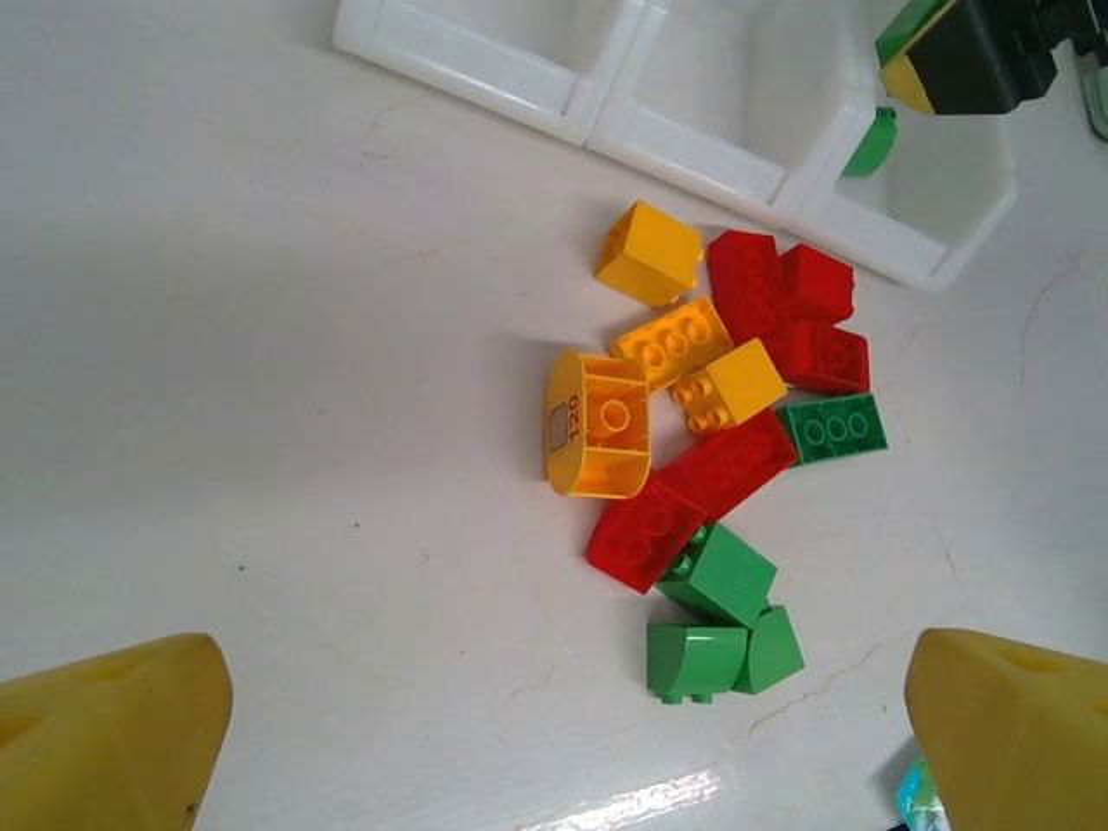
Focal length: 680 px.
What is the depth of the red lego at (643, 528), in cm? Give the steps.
Physical size ≈ 4.6 cm
Opposite edges: (609, 573), (673, 492)
Apparent size = sqrt((673 - 609)^2 + (573 - 492)^2) = 103 px
Distance from the camera = focal length * physical size / apparent size = 680 * 4.6 / 103 = 30.4 cm
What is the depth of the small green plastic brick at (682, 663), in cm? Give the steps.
Physical size ≈ 4.1 cm
Opposite edges: (648, 663), (743, 663)
Apparent size = 743 - 648 = 95 px
Distance from the camera = focal length * physical size / apparent size = 680 * 4.1 / 95 = 29.3 cm
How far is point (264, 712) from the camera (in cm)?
24.1
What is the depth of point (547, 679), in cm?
28.5
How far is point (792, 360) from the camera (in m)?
0.36
